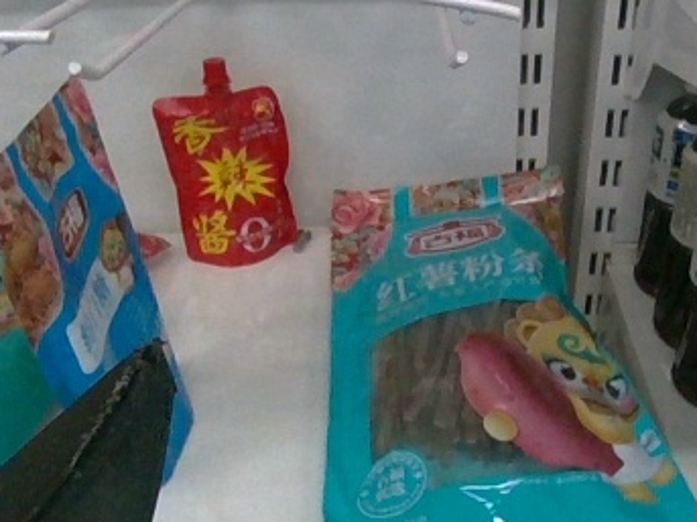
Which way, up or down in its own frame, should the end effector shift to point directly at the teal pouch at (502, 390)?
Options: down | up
down
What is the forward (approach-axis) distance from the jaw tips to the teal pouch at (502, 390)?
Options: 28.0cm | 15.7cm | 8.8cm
28.0cm
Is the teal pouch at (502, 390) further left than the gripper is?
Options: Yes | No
No
